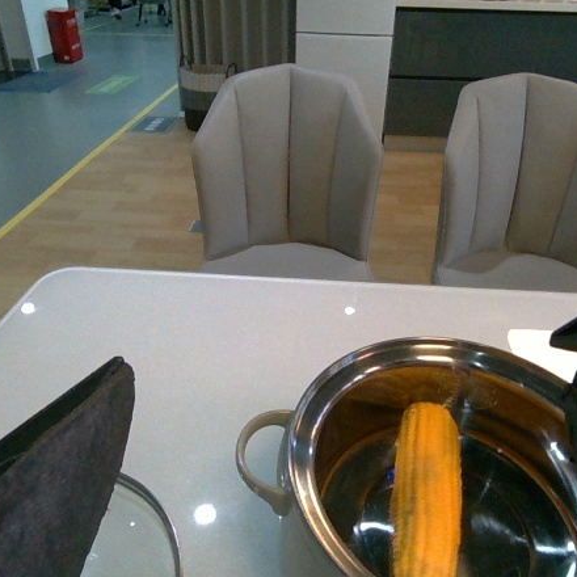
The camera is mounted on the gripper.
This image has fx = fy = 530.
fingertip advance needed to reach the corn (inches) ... 6
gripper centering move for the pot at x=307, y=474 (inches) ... 0 left and 9 down
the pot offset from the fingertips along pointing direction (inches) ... 6
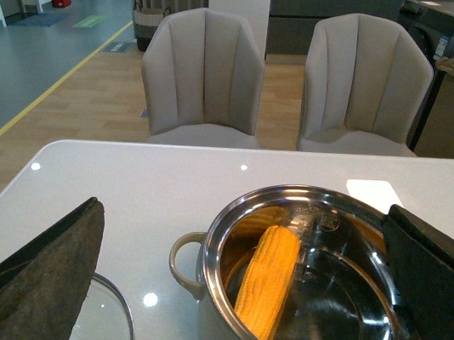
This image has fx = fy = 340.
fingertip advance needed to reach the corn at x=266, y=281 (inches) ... 7
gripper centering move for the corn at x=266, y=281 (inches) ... 2 right and 10 down
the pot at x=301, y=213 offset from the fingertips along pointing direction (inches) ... 10
